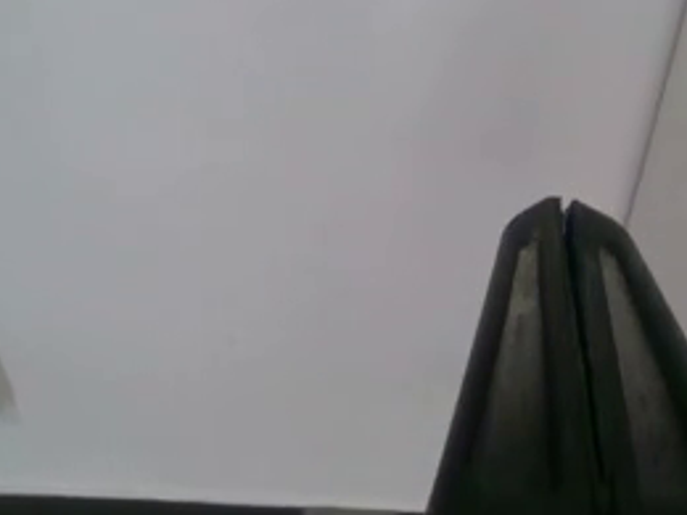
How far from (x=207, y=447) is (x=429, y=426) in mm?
222

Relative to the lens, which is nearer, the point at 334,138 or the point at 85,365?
the point at 334,138

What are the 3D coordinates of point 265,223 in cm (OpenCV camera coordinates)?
(-5.7, -2.6, 68.1)

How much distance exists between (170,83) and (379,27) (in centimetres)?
14.9

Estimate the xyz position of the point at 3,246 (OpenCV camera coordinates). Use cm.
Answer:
(-26.0, -0.8, 72.3)

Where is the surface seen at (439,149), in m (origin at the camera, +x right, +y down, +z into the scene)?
(0.070, -0.078, 0.618)

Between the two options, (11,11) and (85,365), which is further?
(85,365)

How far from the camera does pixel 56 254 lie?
722 millimetres

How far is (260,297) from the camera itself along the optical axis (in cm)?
73.3

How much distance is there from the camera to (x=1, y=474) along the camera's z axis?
0.93 metres

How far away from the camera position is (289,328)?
755 millimetres

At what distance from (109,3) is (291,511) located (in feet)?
1.85

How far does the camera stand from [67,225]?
703 mm

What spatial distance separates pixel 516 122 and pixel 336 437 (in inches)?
15.37

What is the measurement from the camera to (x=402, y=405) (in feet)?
2.66

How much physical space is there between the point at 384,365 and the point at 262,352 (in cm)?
10.7

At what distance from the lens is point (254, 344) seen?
0.77 m

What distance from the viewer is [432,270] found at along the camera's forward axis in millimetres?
694

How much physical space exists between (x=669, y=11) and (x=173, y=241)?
1.341 feet

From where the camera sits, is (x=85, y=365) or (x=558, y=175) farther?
(x=85, y=365)

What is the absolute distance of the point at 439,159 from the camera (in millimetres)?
625
